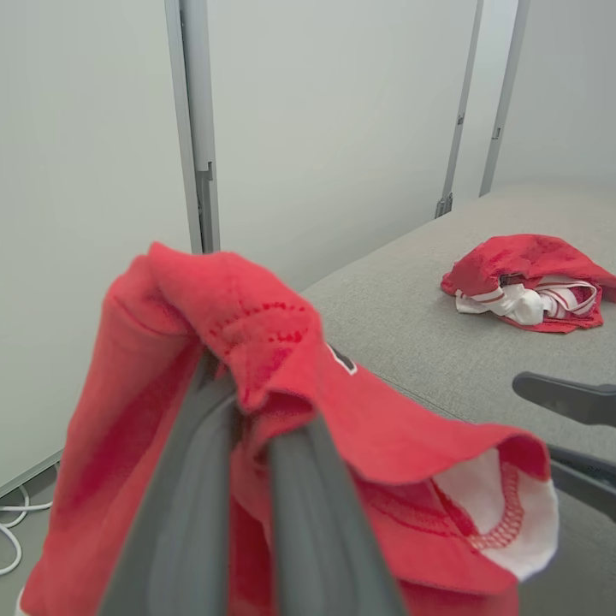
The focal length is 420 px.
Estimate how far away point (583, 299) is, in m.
0.488
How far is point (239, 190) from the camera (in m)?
0.831
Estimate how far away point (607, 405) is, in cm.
14.5
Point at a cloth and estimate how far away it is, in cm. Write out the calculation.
Position in the image: (526, 276)
Opposite edges: (525, 329), (550, 236)
Apparent size = √((550 − 525)² + (329 − 236)²) = 96 px
True size ≈ 11.9 cm
Depth = focal length × true size ÷ apparent size = 420 × 11.9 ÷ 96 = 52.1 cm
